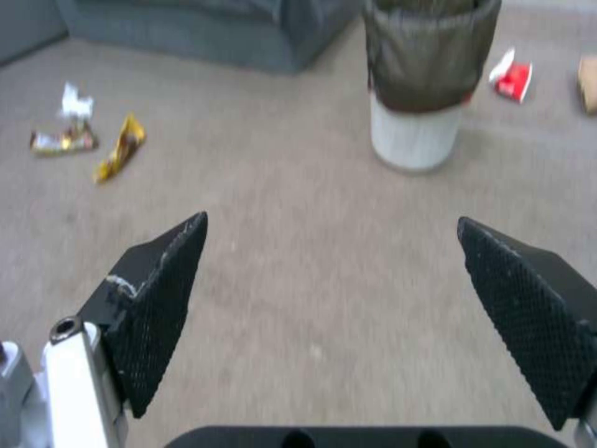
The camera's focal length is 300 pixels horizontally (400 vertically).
What is the depth value of the point at <111, 48>? A rough figure will do. 148 cm.
Taking depth into account, what's the distance between the point at <564, 222> and the point at <76, 18>? A rough figure will do. 207 cm.
Which sits further from the lens, the point at <76, 18> or the point at <460, 287>? The point at <76, 18>.
How far from the camera would you say the point at <37, 107> is? A rough figure will do. 116 cm.
I want to know how far the point at <111, 48> is from the point at <460, 287>. A rough figure will do. 170 cm.
